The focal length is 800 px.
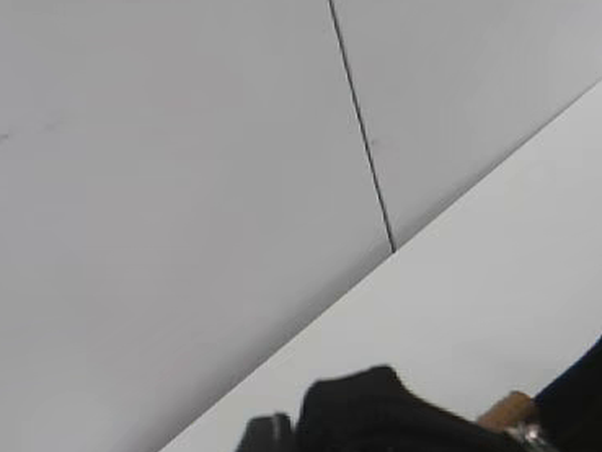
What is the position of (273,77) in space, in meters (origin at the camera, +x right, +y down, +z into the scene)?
(-0.019, -0.102, 0.560)

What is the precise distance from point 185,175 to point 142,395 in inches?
6.11

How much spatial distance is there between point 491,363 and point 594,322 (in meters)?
0.074

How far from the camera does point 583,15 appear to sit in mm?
783

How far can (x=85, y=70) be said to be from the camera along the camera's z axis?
0.470 metres

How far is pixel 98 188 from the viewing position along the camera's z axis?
1.617ft

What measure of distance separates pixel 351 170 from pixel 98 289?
8.87 inches

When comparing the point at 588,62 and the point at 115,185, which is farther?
the point at 588,62

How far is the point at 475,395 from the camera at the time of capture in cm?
50.9

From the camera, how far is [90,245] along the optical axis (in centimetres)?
49.7

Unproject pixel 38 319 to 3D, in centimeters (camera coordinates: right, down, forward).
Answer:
(-15.9, 5.7, 48.5)

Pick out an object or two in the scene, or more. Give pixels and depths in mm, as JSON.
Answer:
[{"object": "white panelled wall", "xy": [101, 144], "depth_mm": 488}]

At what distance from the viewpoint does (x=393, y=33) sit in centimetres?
62.6

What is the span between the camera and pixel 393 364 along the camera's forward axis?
55.6 cm

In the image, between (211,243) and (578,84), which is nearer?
(211,243)

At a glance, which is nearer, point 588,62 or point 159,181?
point 159,181

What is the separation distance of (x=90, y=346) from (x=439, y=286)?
265 mm

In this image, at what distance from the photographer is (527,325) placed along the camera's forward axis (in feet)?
1.809
